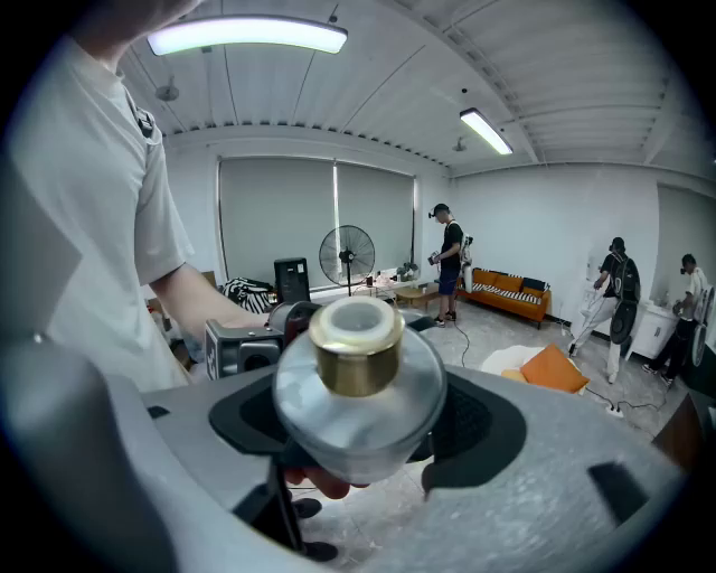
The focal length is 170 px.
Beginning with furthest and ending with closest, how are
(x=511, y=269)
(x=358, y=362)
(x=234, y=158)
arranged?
(x=511, y=269)
(x=234, y=158)
(x=358, y=362)

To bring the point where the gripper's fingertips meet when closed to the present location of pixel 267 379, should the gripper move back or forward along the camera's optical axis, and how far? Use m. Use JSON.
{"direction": "back", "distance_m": 0.030}

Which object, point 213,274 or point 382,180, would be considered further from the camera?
point 382,180

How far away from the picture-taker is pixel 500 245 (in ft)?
9.260

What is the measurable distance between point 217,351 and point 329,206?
2.918 meters

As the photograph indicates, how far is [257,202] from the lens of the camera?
216.7 centimetres

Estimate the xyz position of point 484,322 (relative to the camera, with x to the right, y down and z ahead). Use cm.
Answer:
(205.3, 64.8, 237.3)

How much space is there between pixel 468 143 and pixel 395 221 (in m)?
2.020

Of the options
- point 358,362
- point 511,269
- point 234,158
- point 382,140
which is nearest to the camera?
point 358,362

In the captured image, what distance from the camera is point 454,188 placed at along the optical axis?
3.472m

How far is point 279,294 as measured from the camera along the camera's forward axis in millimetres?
1975

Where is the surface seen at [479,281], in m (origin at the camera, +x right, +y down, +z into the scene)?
(2.556, -0.044, 3.183)

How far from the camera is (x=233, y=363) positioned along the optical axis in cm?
10.4

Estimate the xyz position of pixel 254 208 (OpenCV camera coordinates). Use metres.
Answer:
(-1.582, -1.122, 2.169)

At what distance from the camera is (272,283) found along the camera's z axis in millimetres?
2551

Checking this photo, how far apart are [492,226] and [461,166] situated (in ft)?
5.177

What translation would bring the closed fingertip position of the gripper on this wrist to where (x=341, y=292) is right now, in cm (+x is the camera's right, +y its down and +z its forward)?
(-32.4, 11.2, 291.8)

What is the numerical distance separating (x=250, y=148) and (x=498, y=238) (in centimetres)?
469.9

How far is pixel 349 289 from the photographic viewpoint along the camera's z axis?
2407 millimetres

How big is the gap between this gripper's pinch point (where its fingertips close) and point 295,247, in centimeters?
275.8

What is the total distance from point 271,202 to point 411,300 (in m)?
2.594

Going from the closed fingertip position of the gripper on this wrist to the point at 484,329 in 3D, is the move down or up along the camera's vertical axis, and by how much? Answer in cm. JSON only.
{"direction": "down", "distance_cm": 65.4}

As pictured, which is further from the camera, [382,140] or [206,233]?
[382,140]

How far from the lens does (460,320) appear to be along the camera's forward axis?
2542 mm

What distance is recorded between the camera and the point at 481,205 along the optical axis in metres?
2.999

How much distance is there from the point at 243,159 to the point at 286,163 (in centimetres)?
68.0

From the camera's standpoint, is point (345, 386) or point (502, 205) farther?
point (502, 205)
